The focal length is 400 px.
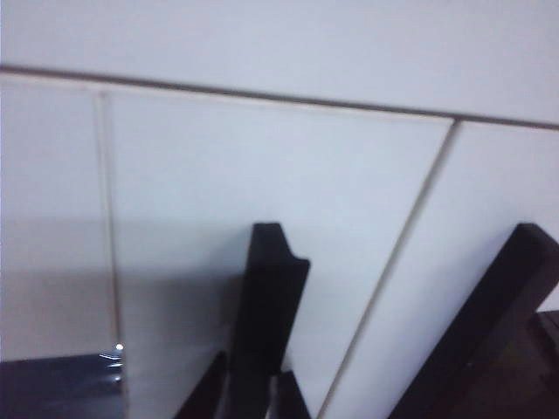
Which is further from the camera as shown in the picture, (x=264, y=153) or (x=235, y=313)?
(x=235, y=313)

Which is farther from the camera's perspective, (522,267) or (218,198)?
(522,267)

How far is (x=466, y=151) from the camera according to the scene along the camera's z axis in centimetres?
9.1

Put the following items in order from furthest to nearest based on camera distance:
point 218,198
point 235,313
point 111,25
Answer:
point 235,313 → point 218,198 → point 111,25

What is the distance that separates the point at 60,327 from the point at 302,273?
0.061m

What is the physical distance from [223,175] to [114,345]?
56mm

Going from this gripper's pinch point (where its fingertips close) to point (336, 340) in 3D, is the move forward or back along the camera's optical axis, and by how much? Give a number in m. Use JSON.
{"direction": "forward", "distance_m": 0.028}

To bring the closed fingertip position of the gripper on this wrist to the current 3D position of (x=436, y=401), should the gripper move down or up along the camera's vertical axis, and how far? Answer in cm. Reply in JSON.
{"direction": "down", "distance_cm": 2.9}

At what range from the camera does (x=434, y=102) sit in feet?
0.267

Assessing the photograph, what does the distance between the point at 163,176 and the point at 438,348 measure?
112 mm

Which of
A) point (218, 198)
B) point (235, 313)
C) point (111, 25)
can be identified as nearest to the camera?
point (111, 25)

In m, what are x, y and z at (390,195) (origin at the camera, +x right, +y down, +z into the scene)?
(0.024, -0.004, 0.093)

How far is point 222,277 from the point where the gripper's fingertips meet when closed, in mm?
23

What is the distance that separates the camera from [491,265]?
0.118 meters

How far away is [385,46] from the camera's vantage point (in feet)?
0.236

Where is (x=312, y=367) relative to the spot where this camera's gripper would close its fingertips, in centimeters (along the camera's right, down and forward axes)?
(1.7, 1.3, 3.3)

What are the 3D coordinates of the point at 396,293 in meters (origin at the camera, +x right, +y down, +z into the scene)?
(0.032, 0.024, 0.116)

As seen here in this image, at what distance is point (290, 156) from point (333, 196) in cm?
1.5

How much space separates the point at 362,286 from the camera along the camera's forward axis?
110 mm

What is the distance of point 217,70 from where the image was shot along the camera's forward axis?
0.068m

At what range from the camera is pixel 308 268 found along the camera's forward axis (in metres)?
0.078

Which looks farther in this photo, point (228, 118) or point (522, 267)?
point (522, 267)

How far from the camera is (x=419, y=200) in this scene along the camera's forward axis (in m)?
0.096

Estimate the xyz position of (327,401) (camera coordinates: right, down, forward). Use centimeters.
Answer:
(1.4, 6.9, 14.4)

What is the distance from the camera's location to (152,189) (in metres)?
0.079

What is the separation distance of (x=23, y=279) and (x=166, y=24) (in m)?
0.062

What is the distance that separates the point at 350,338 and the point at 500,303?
44 mm
